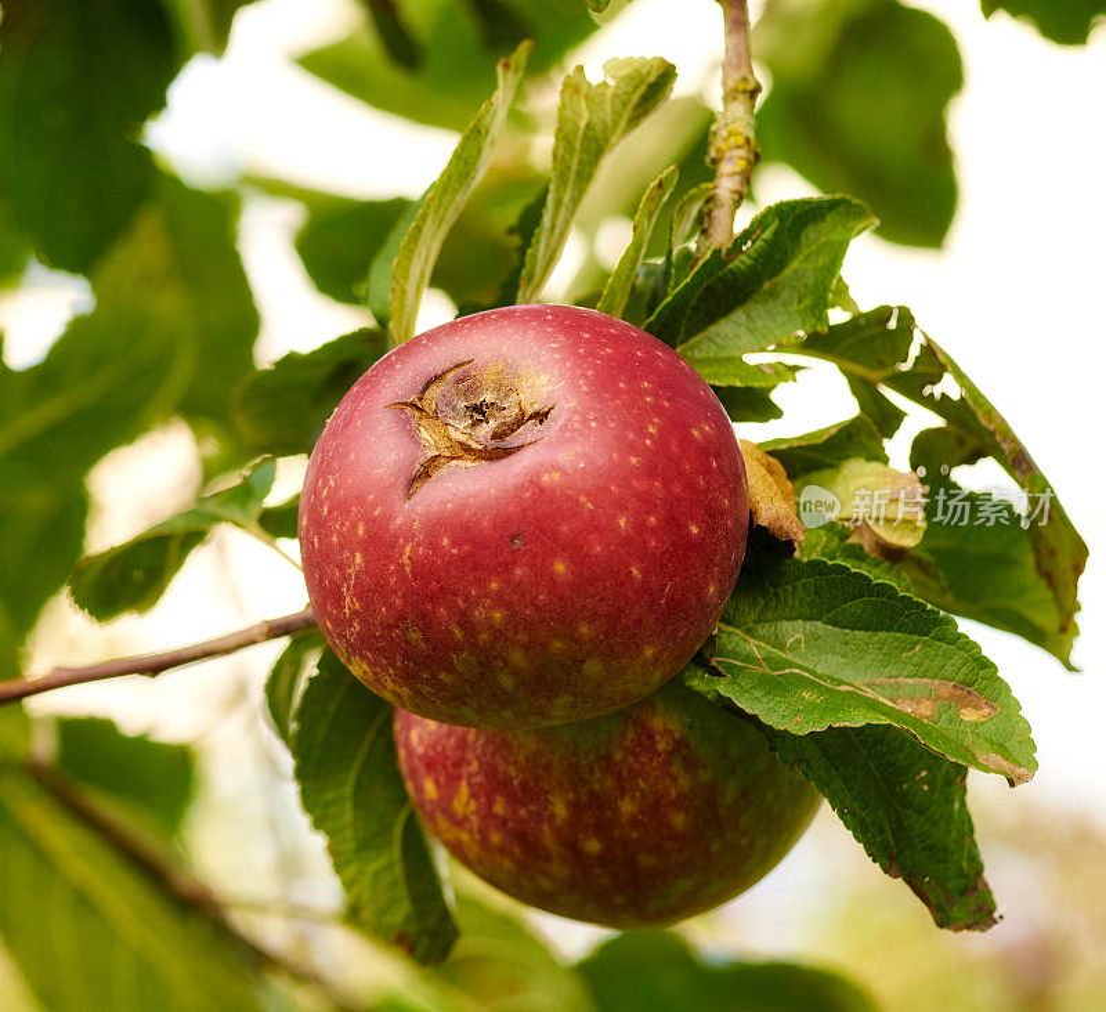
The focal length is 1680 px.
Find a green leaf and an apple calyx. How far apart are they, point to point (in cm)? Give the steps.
Green leaf: at (863, 664), depth ~ 27.2 cm
Apple calyx: at (469, 419), depth ~ 26.9 cm
Difference in the image plane ~ 7.5 cm
Depth difference = 27.2 - 26.9 = 0.3 cm
Total distance = sqrt(difference in the image plane**2 + depth difference**2) = sqrt(7.5**2 + 0.3**2) = 7.5 cm
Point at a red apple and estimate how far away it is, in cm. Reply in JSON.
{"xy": [524, 517], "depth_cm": 25.5}
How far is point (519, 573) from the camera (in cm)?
25.5
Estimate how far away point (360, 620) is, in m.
0.27
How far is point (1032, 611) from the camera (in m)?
0.33
